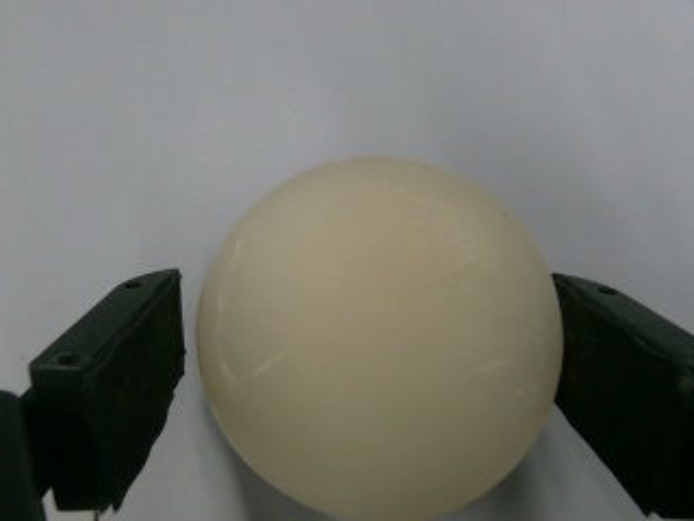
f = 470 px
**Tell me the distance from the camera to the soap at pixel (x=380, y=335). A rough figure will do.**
8 cm

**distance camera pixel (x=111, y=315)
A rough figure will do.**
7 cm

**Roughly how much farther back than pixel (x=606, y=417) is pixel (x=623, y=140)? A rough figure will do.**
5 cm

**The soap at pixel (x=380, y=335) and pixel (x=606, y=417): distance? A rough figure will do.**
4 cm

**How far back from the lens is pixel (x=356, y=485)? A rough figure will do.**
8 cm

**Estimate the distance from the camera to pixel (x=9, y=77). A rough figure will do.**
13 cm

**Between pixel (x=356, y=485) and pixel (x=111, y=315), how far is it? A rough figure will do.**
5 cm

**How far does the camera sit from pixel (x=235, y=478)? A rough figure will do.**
11 cm

